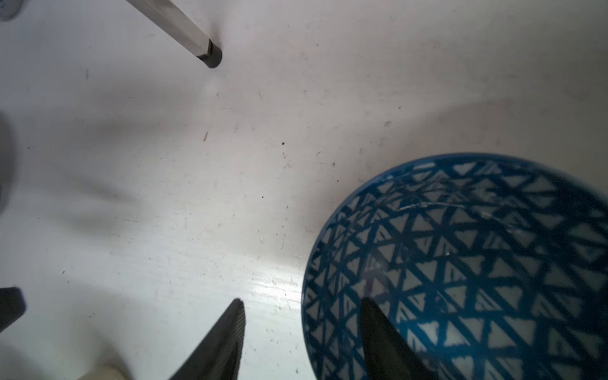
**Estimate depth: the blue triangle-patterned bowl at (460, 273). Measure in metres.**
The blue triangle-patterned bowl at (460, 273) is at a depth of 0.115 m.

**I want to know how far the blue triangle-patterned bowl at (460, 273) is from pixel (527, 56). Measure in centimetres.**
The distance from the blue triangle-patterned bowl at (460, 273) to pixel (527, 56) is 11.5 cm.

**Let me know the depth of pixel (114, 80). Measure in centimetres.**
The z-distance from the camera to pixel (114, 80) is 20.0 cm.

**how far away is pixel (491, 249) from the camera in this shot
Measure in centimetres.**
The distance between the lens and pixel (491, 249) is 10.7 cm.

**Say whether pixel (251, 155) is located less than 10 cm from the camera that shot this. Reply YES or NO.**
NO

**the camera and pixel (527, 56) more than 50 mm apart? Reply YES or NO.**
YES

